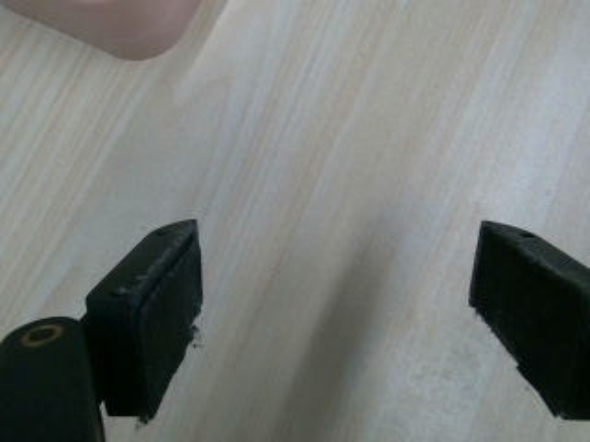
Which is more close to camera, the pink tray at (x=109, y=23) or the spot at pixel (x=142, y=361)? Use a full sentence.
Of the pink tray at (x=109, y=23) and the spot at pixel (x=142, y=361), the lower depth value goes to the spot at pixel (x=142, y=361).
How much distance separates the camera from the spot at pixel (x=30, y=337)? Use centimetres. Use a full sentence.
The spot at pixel (x=30, y=337) appears at a camera distance of 6.6 centimetres.
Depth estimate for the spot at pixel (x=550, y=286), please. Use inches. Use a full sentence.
Looking through the camera, the spot at pixel (x=550, y=286) is about 2.9 inches away.
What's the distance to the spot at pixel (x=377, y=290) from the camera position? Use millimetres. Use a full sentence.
Measured from the camera, the spot at pixel (x=377, y=290) is 142 millimetres away.
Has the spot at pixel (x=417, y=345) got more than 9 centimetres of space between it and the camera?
Yes.
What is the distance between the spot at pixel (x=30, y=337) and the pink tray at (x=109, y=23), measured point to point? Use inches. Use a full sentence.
In the real scene, the spot at pixel (x=30, y=337) and the pink tray at (x=109, y=23) are separated by 4.4 inches, point to point.
